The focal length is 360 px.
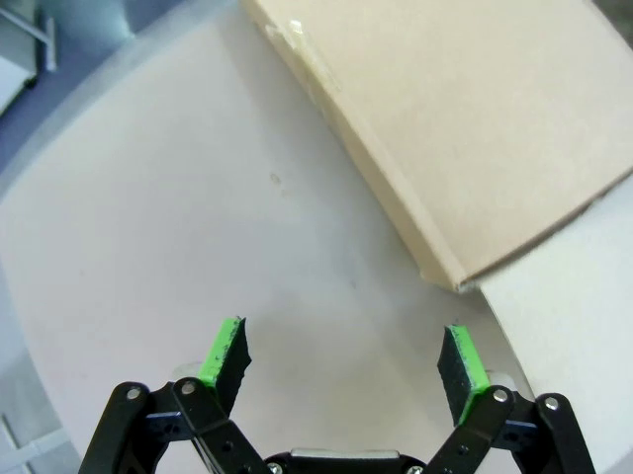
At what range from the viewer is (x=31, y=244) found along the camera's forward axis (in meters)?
0.273

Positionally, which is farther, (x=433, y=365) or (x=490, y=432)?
(x=433, y=365)

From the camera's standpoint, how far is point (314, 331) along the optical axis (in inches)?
9.31

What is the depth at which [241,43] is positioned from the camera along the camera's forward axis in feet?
0.838

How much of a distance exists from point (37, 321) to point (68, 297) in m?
0.059

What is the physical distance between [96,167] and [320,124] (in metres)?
0.201

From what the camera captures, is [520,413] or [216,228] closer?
[520,413]

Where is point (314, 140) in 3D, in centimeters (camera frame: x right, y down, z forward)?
(-0.7, -8.1, 24.3)

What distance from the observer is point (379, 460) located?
76 millimetres

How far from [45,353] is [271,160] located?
11.23 inches

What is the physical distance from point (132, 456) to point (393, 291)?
0.612ft

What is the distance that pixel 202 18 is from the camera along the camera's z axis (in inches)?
10.36

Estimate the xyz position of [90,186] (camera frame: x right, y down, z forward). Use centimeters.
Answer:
(-20.6, -6.1, 26.5)

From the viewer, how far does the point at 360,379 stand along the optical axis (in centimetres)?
23.1

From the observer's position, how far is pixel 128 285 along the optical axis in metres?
0.254

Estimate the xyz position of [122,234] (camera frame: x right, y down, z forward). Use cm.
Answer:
(-16.3, -1.7, 25.7)

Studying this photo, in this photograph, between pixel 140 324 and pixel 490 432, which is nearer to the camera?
pixel 490 432

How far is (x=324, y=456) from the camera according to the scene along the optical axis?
0.257ft

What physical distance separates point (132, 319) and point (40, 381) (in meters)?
0.155

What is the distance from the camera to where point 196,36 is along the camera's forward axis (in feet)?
0.859

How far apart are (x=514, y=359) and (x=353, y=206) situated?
0.158m
